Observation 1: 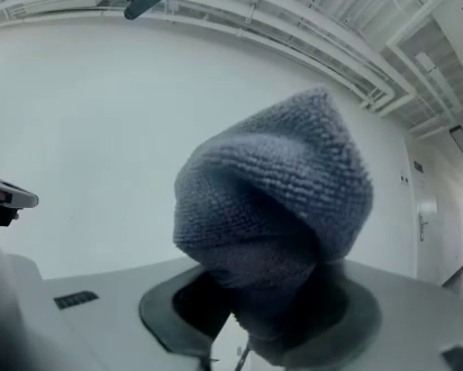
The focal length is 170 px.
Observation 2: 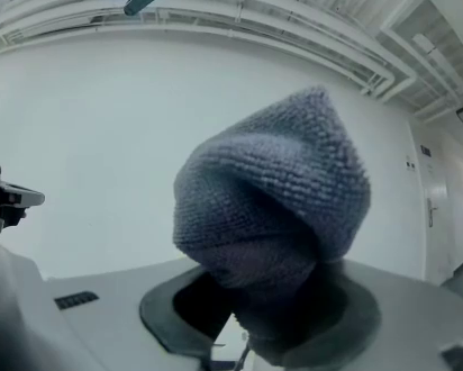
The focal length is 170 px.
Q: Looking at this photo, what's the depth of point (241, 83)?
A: Estimated at 109.9 cm.
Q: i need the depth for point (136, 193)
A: It's roughly 89.1 cm from the lens.
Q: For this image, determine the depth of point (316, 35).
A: Depth: 86.4 cm.
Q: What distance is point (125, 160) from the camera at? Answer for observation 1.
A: That's 82.1 cm.
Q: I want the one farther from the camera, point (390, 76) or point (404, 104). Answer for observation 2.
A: Point (404, 104) is more distant.
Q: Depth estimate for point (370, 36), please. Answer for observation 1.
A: It's roughly 83.2 cm from the lens.
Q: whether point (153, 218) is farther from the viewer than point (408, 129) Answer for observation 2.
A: no
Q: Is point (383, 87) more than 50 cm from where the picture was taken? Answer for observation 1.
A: yes
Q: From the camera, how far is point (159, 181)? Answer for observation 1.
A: It's 83.6 cm away.
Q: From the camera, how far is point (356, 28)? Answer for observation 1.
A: That's 83.4 cm.
